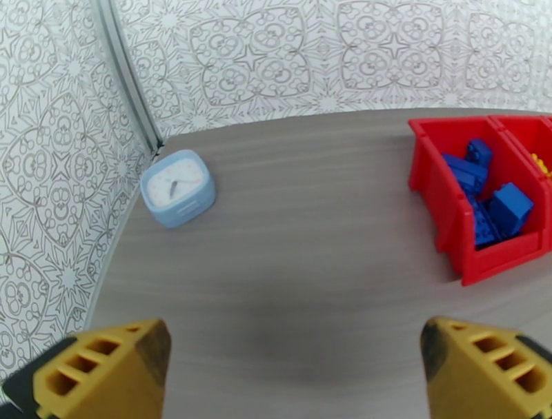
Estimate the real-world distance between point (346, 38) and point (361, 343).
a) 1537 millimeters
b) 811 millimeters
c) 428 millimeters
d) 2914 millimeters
c)
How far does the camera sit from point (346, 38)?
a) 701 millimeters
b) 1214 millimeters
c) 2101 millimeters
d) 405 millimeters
d)
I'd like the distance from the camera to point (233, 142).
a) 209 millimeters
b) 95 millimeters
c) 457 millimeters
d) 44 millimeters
c)
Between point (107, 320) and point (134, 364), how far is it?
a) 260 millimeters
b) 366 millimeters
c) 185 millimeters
a)
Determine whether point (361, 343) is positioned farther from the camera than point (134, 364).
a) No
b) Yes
b)
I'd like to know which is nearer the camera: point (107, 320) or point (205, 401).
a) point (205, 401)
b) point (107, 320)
a)
